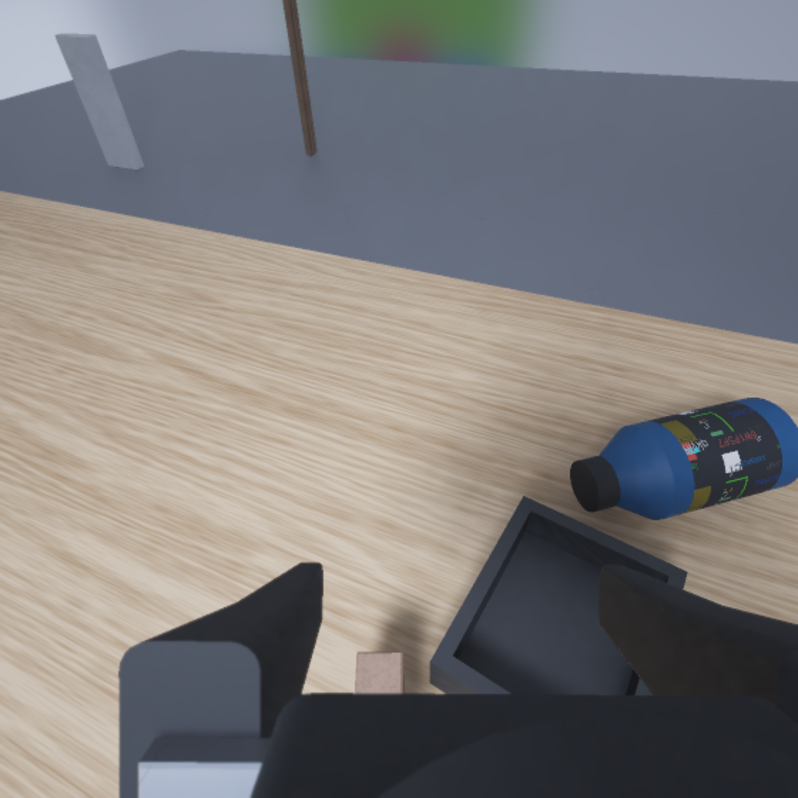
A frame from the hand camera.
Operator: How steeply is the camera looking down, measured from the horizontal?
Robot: 44 degrees
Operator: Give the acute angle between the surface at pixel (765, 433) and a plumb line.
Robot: 67 degrees
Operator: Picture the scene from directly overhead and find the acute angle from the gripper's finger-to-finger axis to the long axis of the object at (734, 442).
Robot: 15 degrees
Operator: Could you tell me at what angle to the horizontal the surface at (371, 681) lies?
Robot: 0 degrees
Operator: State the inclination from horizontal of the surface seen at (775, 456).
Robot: 51 degrees
